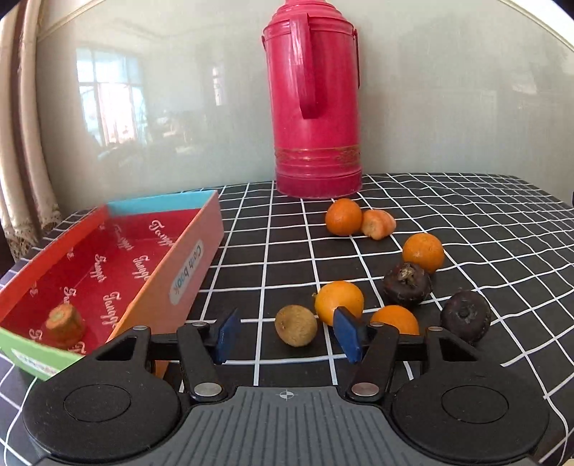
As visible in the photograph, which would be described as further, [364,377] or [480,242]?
[480,242]

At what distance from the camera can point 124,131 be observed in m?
0.46

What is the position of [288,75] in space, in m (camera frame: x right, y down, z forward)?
(0.003, -0.236, 0.312)

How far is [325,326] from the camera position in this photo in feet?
0.58

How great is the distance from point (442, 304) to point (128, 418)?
0.681ft

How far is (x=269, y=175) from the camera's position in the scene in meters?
0.52

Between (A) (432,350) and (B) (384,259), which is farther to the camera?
(B) (384,259)

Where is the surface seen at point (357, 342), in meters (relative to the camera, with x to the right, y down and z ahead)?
(0.027, 0.037, 0.096)

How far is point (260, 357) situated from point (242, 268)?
0.352ft

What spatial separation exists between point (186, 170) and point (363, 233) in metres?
0.39

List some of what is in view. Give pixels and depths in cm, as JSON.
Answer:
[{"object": "red cardboard box", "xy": [201, 251], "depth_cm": 22.8}, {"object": "brownish round fruit", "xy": [295, 325], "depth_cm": 15.7}, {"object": "carrot stub", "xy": [64, 324], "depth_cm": 14.8}, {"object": "tall red thermos", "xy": [315, 100], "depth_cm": 31.0}]

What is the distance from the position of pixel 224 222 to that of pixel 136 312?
0.24 metres

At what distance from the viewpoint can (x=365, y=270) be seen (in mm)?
232

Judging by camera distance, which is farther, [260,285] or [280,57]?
[280,57]

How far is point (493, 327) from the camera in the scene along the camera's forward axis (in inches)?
5.81

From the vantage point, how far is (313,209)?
1.187ft

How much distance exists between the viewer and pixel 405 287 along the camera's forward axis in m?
0.18

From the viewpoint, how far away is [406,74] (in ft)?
1.39
